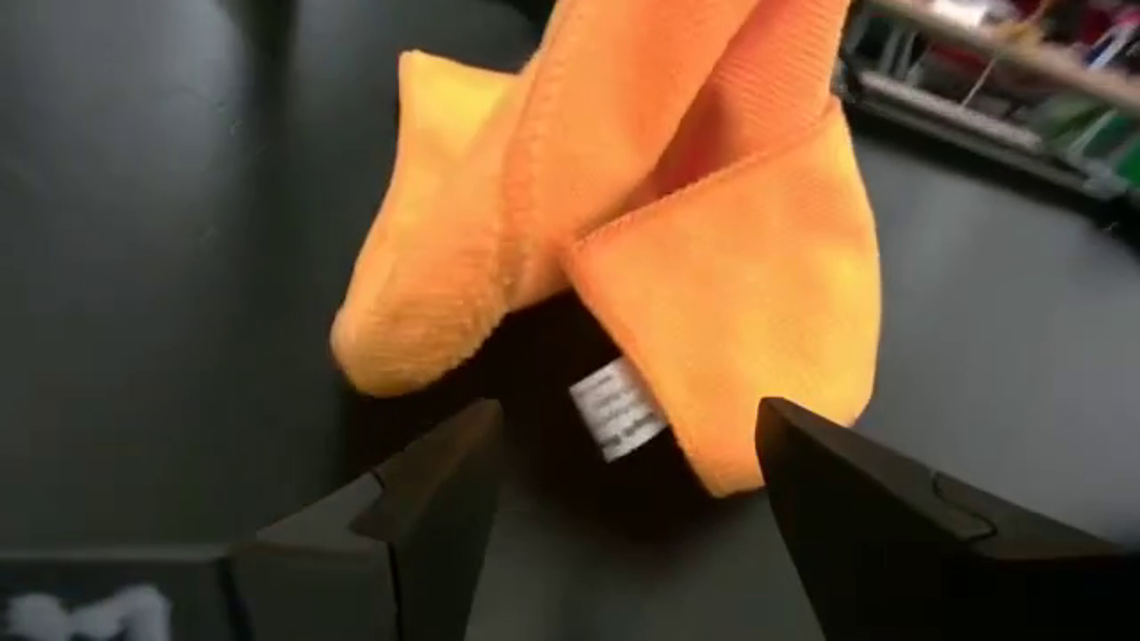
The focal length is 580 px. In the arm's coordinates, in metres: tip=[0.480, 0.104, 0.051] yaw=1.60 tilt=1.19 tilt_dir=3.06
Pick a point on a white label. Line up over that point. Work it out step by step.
White label: at (610, 410)
Spot straight below the gripper: (553, 551)
Offset right in the picture ≈ 0.002 m
Offset up in the picture ≈ 0.015 m
Picture right, in the arm's axes = (cos(yaw), sin(yaw)) = (cos(1.60), sin(1.60)) = (-0.029, 1.000)
Picture up, in the arm's axes = (-sin(yaw), cos(yaw)) = (-1.000, -0.029)
Move = offset right × picture right + offset up × picture up = 0.002 × (-0.029, 1.000) + 0.015 × (-1.000, -0.029) = (-0.015, 0.002) m
New position = tip + move = (0.480, 0.104) + (-0.015, 0.002) = (0.465, 0.106) m
Distance to move = √((-0.015)² + 0.002²) = 0.015 m
Already lined up (within 0.02 m)? 0.015 < 0.02, so yes
